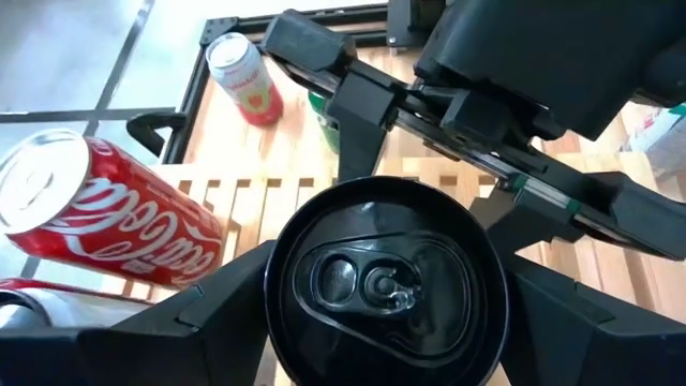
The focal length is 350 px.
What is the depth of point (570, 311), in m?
0.063
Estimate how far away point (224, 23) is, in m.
0.598
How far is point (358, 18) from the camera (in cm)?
55.7
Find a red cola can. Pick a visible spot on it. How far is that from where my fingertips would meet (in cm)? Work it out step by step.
Where the fingertips would meet: at (377, 256), depth: about 11.0 cm
Red cola can: at (93, 214), depth: about 15.8 cm
Ahead = object depth - fingertip depth = 15.8 - 11.0 = 4.8 cm
Right of the fingertips: about -12.6 cm
Down from the fingertips: about -1.0 cm
Distance = sqrt(ahead^2 + right^2 + down^2) = sqrt(4.8^2 + (-12.6)^2 + (-1.0)^2) = 13.5 cm
